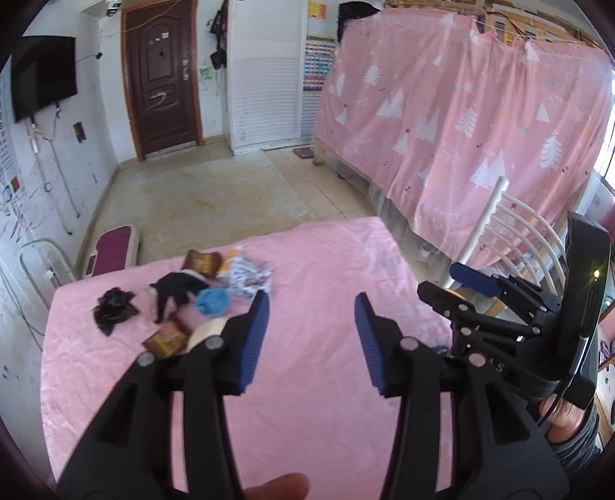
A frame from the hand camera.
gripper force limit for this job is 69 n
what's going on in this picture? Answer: a gripper is held over a table with a pink cover and a pile of small crumpled items, with another gripper device at the right and a room with a dark door behind.
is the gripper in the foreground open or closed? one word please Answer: open
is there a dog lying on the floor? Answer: no, there's no dog
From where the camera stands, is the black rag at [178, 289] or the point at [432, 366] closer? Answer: point at [432, 366]
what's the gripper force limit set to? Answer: 69 n
